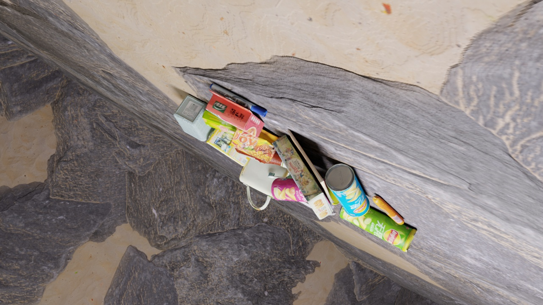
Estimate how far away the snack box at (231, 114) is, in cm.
91.8
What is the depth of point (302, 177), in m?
0.962
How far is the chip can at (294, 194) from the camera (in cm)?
113.2
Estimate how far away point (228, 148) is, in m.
1.182
